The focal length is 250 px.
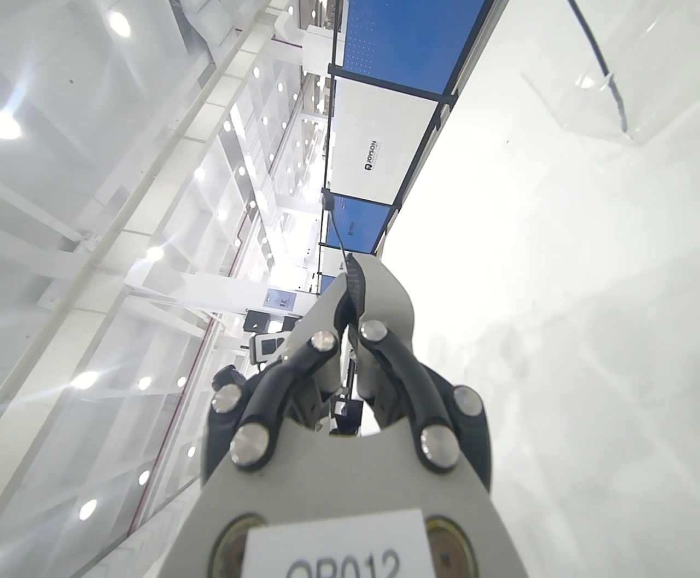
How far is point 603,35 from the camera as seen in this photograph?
168 millimetres

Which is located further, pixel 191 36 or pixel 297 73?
pixel 297 73

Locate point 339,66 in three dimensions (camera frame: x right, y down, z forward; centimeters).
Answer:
(-17.0, -135.8, 160.3)

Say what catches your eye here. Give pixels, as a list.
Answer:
- black zip tie (328, 201)

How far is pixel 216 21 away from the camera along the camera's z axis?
4.07 meters

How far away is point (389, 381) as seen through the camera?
8.0cm

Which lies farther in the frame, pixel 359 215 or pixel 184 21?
pixel 184 21

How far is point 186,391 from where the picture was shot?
446.9cm

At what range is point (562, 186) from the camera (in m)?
0.18

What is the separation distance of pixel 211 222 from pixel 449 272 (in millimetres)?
5312

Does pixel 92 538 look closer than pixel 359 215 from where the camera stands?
No

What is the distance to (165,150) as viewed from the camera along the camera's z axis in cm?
371.2

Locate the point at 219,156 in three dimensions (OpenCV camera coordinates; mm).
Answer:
(-2679, -2130, 4455)

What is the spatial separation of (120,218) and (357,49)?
3.80 metres

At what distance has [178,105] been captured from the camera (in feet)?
13.06

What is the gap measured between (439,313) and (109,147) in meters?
4.79

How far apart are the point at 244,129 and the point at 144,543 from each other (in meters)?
7.04

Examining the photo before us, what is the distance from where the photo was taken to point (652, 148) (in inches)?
5.05
